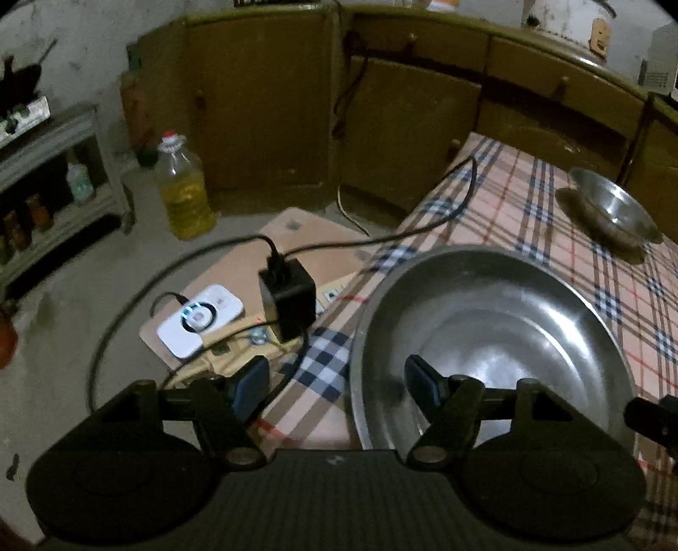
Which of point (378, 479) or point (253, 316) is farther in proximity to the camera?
point (253, 316)

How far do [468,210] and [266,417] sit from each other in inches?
10.26

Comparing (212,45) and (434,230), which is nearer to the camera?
(434,230)

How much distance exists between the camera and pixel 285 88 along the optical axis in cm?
71.7

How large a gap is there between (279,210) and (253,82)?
0.433 m

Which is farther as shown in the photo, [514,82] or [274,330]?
[514,82]

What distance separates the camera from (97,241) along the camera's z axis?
90.7 centimetres

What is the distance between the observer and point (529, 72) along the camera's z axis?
17.52 inches

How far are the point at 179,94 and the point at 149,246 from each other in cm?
49.0

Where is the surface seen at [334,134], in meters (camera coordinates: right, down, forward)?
(-0.009, -0.461, 0.858)

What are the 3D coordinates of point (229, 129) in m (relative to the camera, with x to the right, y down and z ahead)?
(-0.306, -0.455, 0.777)

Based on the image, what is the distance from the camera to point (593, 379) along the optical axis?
0.547ft

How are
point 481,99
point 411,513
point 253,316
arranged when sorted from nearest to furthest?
point 411,513 < point 253,316 < point 481,99

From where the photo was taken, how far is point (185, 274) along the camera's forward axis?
0.824 m

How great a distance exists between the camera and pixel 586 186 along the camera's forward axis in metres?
0.324

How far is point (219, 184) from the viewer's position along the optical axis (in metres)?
0.903

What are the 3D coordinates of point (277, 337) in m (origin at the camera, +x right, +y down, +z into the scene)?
(-0.055, 0.043, 0.283)

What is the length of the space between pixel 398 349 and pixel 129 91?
153.4 centimetres

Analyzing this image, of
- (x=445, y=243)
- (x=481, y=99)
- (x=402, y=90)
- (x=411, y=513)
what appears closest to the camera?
(x=411, y=513)

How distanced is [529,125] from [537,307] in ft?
1.880

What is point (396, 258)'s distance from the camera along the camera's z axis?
23.3 centimetres

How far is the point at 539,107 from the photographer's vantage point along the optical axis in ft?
1.621

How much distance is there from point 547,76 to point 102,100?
1.733 metres
